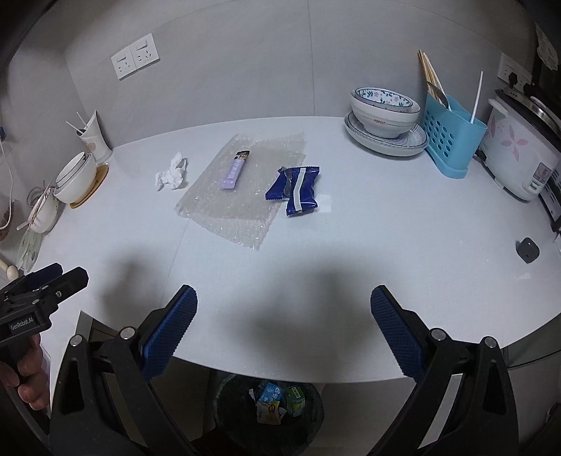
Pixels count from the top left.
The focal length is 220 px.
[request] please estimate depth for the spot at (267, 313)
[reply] 0.239 m.
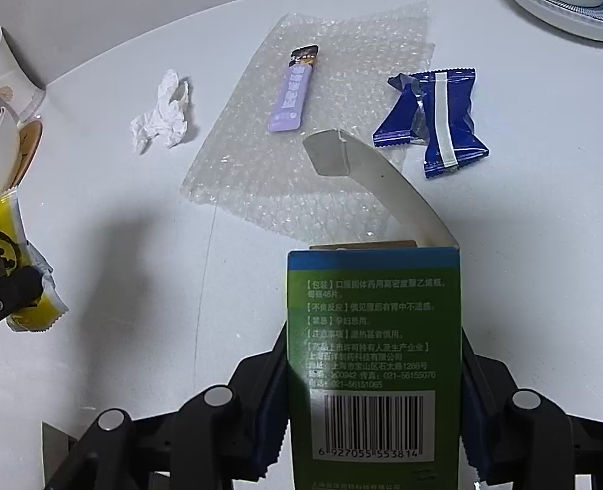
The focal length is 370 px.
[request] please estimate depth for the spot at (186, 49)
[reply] 0.426 m.
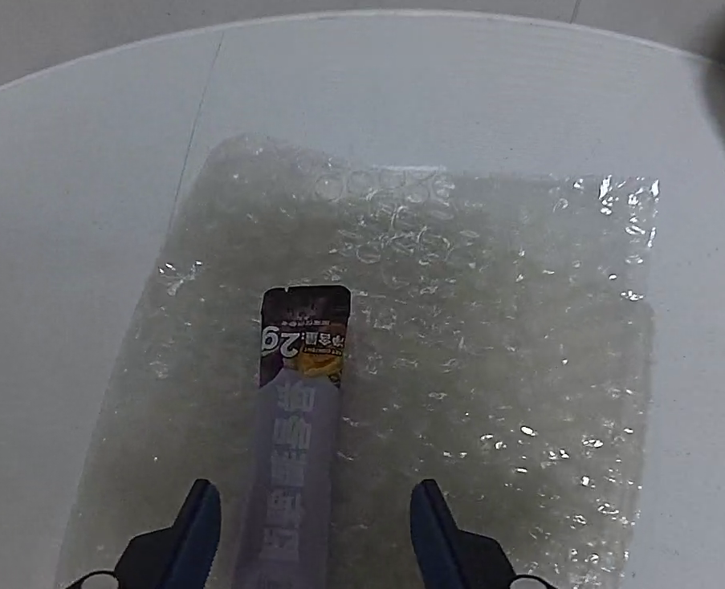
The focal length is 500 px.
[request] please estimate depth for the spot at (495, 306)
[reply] 0.159 m.
